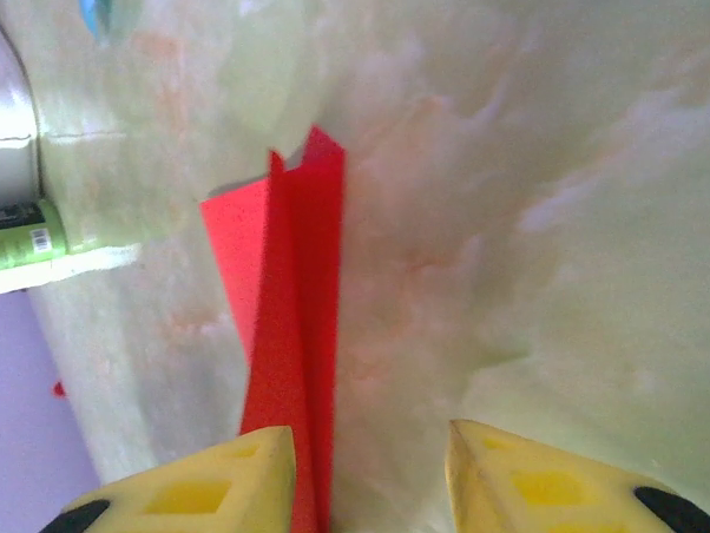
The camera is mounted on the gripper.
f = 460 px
Does the camera see the spot at pixel (593, 192) at a greater distance than the spot at pixel (543, 428)? Return a boolean. False
I need to know if the spot at pixel (681, 195) is closer than 20 cm to the camera. Return a boolean. True
What's the depth to the spot at pixel (618, 436)? 9.1 cm
which one is more distant the spot at pixel (642, 381) or the spot at pixel (74, 445) The spot at pixel (74, 445)
what depth is the spot at pixel (561, 410) at 9.8 cm
How far is the spot at pixel (642, 381) to the spot at pixel (543, 428)? 2.6 cm
Find the real distance, not the image one, between the spot at pixel (593, 192) and the spot at pixel (561, 410). 4.7 cm
